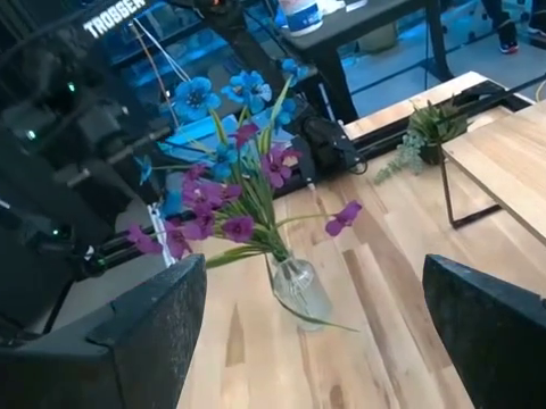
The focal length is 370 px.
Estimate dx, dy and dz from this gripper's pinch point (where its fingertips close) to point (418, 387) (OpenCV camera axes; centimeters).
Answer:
(14.7, 18.6, 29.2)

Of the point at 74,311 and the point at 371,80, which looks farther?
the point at 371,80

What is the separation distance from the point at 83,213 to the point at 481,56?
120.93 inches

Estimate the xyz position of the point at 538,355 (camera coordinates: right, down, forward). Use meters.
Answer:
(0.047, 0.026, 0.062)

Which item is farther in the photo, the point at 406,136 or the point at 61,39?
the point at 406,136

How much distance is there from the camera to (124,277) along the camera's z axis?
234.1 cm

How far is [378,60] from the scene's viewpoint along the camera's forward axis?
3.248 m

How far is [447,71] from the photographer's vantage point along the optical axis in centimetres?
251.4

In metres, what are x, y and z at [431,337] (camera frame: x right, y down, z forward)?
(0.192, 0.162, 0.436)

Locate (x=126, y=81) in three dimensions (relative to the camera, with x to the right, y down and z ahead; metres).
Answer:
(-1.350, -1.142, 3.439)

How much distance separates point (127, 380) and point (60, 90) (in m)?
0.576

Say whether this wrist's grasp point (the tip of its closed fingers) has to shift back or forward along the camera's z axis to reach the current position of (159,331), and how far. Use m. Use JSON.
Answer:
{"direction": "back", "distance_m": 0.034}

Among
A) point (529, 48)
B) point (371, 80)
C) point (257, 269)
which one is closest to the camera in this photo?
point (257, 269)

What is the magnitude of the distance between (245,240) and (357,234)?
326mm

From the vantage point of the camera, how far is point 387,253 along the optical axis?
1.841ft

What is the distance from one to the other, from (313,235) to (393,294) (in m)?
0.196

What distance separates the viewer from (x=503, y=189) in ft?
1.218

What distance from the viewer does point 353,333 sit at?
1.590 ft

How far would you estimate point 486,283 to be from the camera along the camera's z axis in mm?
81

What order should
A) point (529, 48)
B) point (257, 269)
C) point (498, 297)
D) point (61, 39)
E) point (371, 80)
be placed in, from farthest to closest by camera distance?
point (371, 80), point (529, 48), point (257, 269), point (61, 39), point (498, 297)

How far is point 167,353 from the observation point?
7.9 cm

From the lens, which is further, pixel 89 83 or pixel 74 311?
pixel 74 311

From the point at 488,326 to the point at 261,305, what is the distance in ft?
1.755

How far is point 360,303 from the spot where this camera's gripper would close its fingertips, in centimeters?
43.8

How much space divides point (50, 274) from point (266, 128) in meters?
2.586

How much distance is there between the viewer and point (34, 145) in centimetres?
53.0

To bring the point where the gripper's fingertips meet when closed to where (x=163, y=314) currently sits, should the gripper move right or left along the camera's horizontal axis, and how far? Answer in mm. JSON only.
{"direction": "left", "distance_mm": 37}
